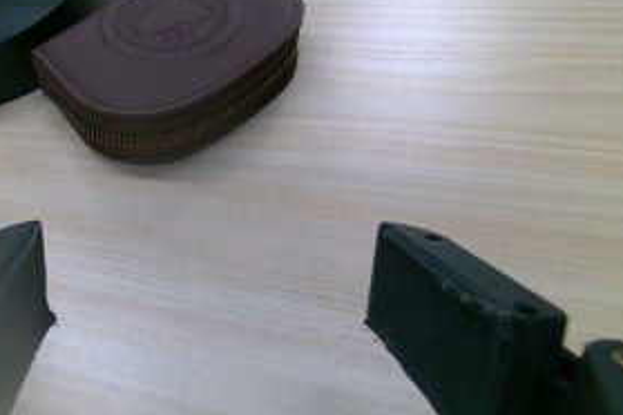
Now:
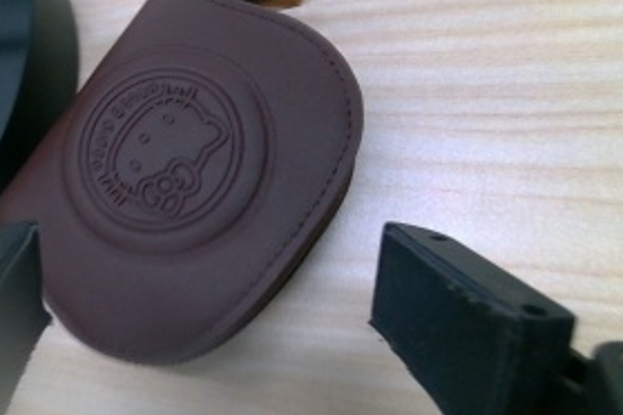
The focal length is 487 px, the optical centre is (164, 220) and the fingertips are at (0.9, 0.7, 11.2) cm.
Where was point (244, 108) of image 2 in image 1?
[230, 2]
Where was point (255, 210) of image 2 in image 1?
[230, 45]
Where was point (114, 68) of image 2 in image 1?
out of view
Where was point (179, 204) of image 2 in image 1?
[179, 40]
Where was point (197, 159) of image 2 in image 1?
[195, 21]
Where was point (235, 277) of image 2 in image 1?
[212, 74]
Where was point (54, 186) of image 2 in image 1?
[92, 30]
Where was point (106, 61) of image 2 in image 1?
out of view
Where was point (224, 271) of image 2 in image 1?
[205, 71]
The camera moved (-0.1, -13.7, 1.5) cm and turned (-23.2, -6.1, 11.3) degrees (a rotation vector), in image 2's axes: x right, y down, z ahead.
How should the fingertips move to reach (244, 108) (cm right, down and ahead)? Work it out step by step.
Same point in image 1: (230, 2)
Lens distortion: small
With the camera's turn undone = (230, 2) rotated by (23.2, 6.1, -11.3) degrees = (232, -336)
Shift in y = -336 - 108 = -444 px
Pixels from centre = -336 - 220 = -556 px
Depth = (focal length × move down - pixels from centre × move ahead) / shift = (487 × (-13.7) - (-556) × 1.5) / (-444) = (-6671.9 - (-834)) / (-444) = -5837.9 / (-444) = 13.1 cm
Right of the camera = (x - centre x) × depth / focal length = (244 - 164) × 13.1 / 487 = 2.2 cm
Down from the camera = (y - centre y) × depth / focal length = (108 - 220) × 13.1 / 487 = -3.0 cm
From the fingertips = (right, down, depth) - fingertips = (2.2, -3.0, 13.1) - (0.9, 0.7, 11.2) = (1.3, -3.7, 1.9) cm
Between the fingers? no
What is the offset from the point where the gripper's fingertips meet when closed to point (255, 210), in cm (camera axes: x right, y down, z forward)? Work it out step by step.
Same point in image 1: (230, 45)
Lens distortion: small
With the camera's turn undone = (230, 45) rotated by (23.2, 6.1, -11.3) degrees = (241, -260)
Shift in y = -260 - 210 = -470 px
Pixels from centre = -260 - 220 = -480 px
Depth = (focal length × move down - pixels from centre × move ahead) / shift = (487 × (-13.7) - (-480) × 1.5) / (-470) = (-6671.9 - (-720)) / (-470) = -5951.9 / (-470) = 12.7 cm
Right of the camera = (x - centre x) × depth / focal length = (255 - 164) × 12.7 / 487 = 2.4 cm
Down from the camera = (y - centre y) × depth / focal length = (210 - 220) × 12.7 / 487 = -0.3 cm
From the fingertips = (right, down, depth) - fingertips = (2.4, -0.3, 12.7) - (0.9, 0.7, 11.2) = (1.5, -1.0, 1.5) cm
Between the fingers? no
